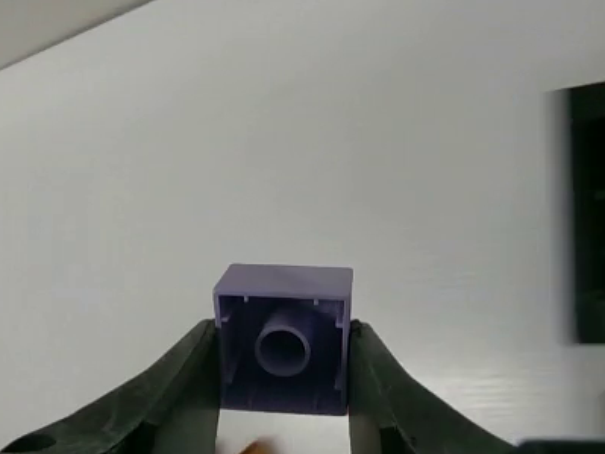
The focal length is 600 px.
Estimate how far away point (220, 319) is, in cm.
13.8
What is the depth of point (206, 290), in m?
0.492
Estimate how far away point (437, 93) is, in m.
0.418
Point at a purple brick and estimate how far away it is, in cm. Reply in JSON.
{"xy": [282, 316], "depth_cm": 13.7}
